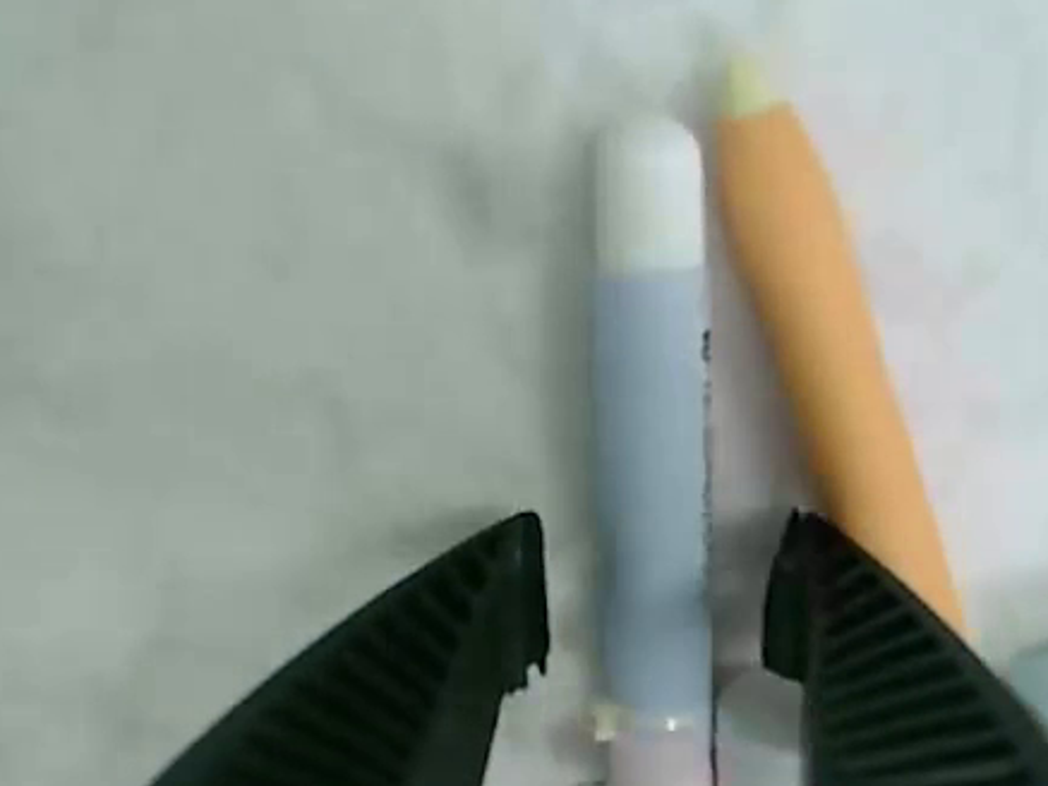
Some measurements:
How far should the jaws open to grab the white cap seen at column 651, row 188? No need to be exact.
1 cm

What depth does the camera see the white cap seen at column 651, row 188 at?
A. 5 cm B. 3 cm C. 23 cm D. 11 cm
D.

Tell me the distance between the camera and the tapered orange pen.
A. 20 cm B. 11 cm
B.

